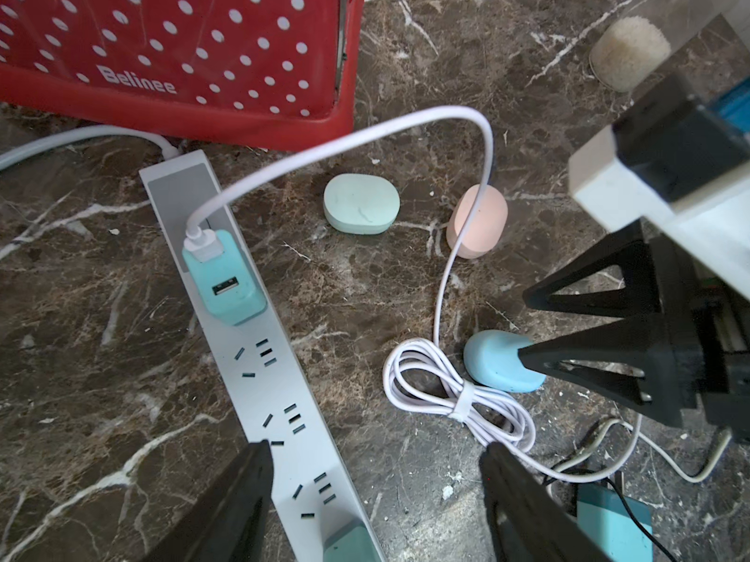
> Robot: what's my move to the power strip near 314,494 in my own frame, on all axes?
A. right by 36 millimeters, down by 102 millimeters and forward by 51 millimeters
B. right by 36 millimeters, up by 102 millimeters and forward by 51 millimeters
C. left by 36 millimeters, up by 102 millimeters and forward by 51 millimeters
D. left by 36 millimeters, down by 102 millimeters and forward by 51 millimeters
D
